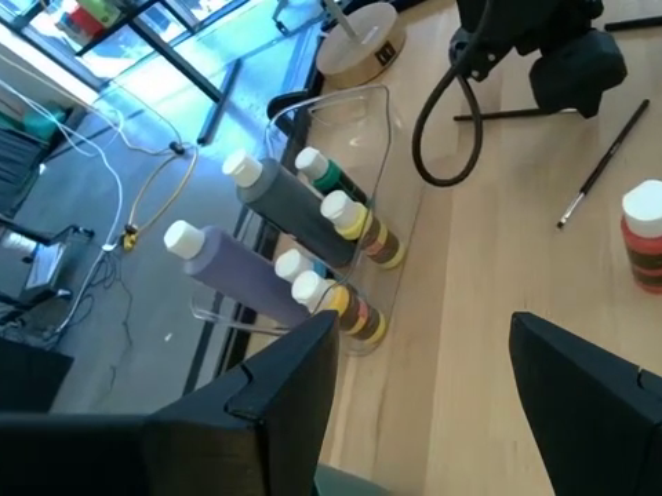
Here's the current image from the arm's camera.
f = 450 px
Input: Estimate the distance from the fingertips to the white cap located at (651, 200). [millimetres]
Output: About 203 mm
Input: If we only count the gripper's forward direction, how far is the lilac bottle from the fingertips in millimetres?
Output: About 265 mm
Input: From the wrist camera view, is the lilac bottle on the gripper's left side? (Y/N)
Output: Y
